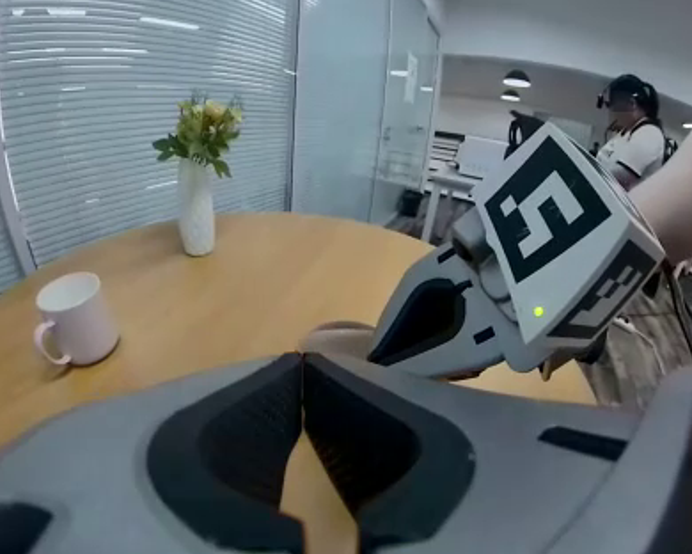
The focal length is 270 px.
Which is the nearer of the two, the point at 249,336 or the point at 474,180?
the point at 249,336

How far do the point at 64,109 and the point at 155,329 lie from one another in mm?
609

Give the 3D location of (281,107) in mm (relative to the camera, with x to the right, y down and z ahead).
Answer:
(-259, -719, 963)

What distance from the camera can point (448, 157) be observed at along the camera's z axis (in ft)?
12.142

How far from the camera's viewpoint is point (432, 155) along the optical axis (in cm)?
375.1

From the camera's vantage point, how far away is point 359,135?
1.628 meters

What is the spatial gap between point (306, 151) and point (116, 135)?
88.3 centimetres

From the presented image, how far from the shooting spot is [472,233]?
0.497ft

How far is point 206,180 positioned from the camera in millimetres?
447

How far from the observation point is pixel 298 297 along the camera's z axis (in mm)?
446

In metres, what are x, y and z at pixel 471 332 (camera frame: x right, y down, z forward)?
(0.077, 0.036, 0.164)

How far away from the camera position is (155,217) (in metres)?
0.696

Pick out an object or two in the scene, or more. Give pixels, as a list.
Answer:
- bowl (341, 340)

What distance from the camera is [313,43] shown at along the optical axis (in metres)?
0.940

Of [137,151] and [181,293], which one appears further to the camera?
[137,151]

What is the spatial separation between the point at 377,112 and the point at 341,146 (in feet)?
1.803

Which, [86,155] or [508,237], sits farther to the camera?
[86,155]

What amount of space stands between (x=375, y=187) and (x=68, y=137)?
2070 millimetres
